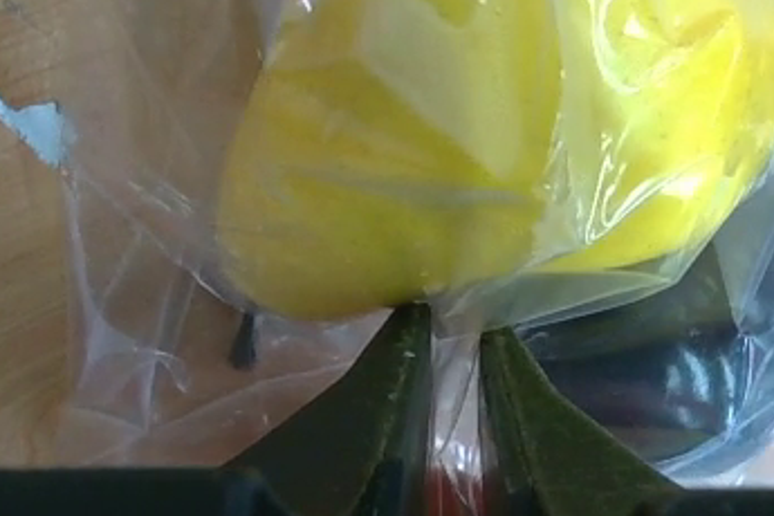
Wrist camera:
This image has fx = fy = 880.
The yellow fruit seen at (510, 84) is located 6 centimetres from the end effector's fingertips.
